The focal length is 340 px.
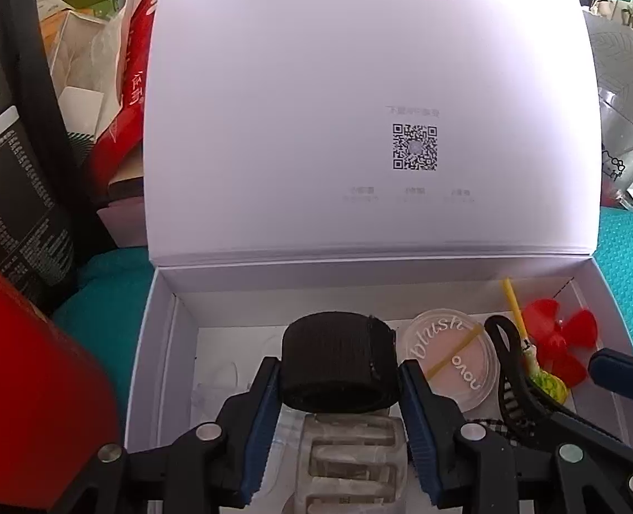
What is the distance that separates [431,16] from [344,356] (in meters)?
0.14

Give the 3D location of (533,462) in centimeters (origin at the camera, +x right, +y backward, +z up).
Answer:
(5.1, -5.8, -4.8)

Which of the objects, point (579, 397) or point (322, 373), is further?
point (579, 397)

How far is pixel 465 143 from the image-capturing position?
0.12 metres

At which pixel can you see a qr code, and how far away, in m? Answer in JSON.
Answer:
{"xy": [415, 147], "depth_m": 0.125}

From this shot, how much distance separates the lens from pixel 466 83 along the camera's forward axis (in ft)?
0.39

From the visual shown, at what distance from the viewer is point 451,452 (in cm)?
6.6

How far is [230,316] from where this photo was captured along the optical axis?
0.16 meters

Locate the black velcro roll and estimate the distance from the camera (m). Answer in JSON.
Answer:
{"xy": [339, 369], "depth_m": 0.096}

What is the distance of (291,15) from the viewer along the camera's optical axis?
0.371 feet

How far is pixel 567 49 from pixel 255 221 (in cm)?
17.5

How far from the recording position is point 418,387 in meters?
0.09

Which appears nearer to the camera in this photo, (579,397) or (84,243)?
(579,397)

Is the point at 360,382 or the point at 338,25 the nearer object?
the point at 360,382

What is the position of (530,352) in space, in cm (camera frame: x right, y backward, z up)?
(10.0, -13.3, -4.4)

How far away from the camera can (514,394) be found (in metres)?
0.12

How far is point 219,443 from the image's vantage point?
0.229 ft

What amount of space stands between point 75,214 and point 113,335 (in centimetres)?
7.8

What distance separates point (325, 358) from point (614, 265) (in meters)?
0.25
